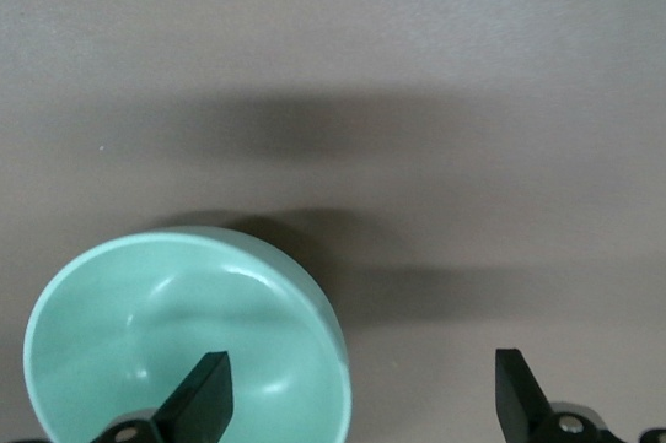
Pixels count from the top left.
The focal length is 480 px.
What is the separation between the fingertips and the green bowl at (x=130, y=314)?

approx. 13.3 centimetres

